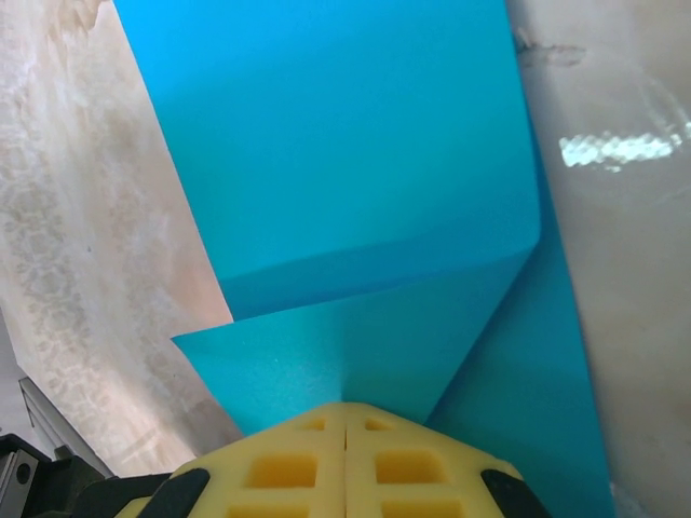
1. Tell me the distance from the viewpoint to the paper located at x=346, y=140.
About 82 mm from the camera.
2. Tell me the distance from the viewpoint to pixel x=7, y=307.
About 495 mm from the camera.
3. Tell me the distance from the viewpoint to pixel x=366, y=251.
About 86 mm from the camera.
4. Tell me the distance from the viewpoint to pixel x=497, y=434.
About 76 mm from the camera.
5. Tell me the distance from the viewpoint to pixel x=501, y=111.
About 63 mm from the camera.
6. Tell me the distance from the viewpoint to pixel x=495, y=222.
About 67 mm from the camera.
